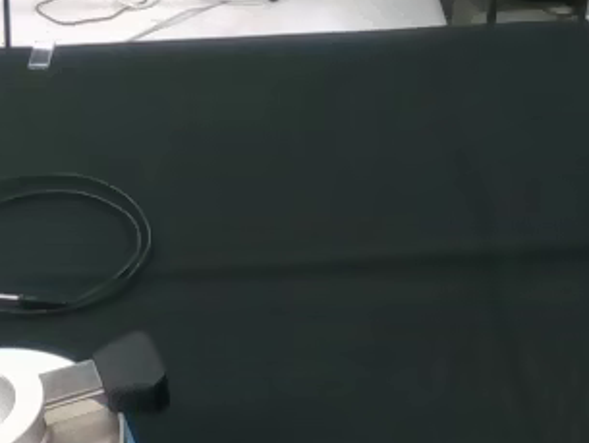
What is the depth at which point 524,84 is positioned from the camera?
3.277ft

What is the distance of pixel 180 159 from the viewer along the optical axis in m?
0.916

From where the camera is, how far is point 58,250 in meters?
0.823

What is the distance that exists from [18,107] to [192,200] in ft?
0.668

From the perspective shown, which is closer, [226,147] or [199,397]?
[199,397]

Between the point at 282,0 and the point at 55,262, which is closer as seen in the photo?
the point at 55,262

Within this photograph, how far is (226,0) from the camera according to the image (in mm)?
2779

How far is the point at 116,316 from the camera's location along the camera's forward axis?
0.764 metres

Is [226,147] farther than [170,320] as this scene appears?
Yes

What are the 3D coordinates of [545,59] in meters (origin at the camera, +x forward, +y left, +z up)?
(1.032, -0.216, 0.139)

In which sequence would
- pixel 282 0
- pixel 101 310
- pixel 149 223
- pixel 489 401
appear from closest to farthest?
pixel 489 401
pixel 101 310
pixel 149 223
pixel 282 0

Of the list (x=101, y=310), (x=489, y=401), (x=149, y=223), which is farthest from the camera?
(x=149, y=223)

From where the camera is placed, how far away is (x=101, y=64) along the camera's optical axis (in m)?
1.038

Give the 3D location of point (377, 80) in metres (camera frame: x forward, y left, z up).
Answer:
(1.010, -0.070, 0.119)

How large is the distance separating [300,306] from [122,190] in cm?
18.9

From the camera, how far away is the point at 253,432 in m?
0.676

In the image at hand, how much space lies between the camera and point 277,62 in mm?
1035

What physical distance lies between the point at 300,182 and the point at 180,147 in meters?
0.107

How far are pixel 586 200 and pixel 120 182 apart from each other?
343mm

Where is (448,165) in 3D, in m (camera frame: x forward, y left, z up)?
(0.901, -0.117, 0.042)

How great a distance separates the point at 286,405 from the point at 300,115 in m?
0.334

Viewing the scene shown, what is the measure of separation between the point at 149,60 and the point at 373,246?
0.327m

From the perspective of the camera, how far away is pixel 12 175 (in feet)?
2.953
